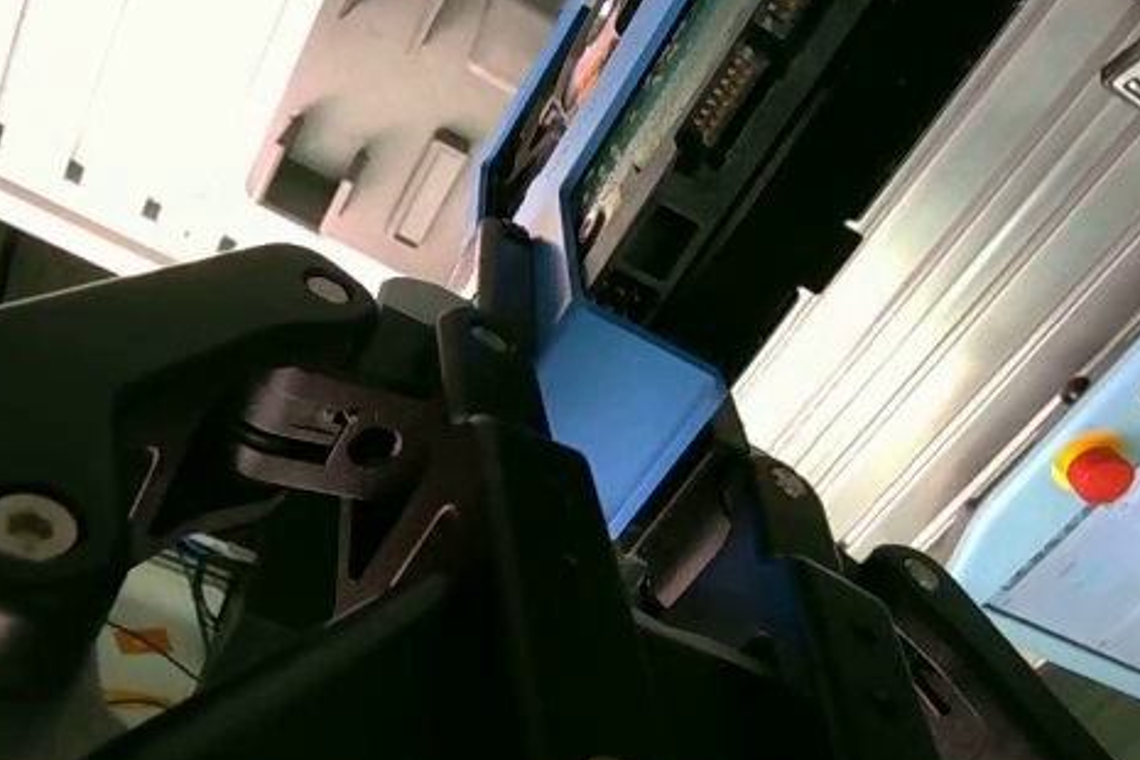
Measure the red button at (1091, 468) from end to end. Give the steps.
True size: about 3.8 cm
Edges: (1075, 437), (1111, 504)
Apparent size = sqrt((1111 - 1075)^2 + (504 - 437)^2) = 76 px
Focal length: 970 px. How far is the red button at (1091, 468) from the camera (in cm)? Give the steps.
Distance from the camera = focal length * true size / apparent size = 970 * 3.8 / 76 = 48.5 cm
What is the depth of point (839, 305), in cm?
50.8
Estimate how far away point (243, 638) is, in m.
1.218
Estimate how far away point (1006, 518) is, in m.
0.524
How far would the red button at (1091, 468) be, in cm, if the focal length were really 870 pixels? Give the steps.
Distance from the camera = focal length * true size / apparent size = 870 * 3.8 / 76 = 43.5 cm
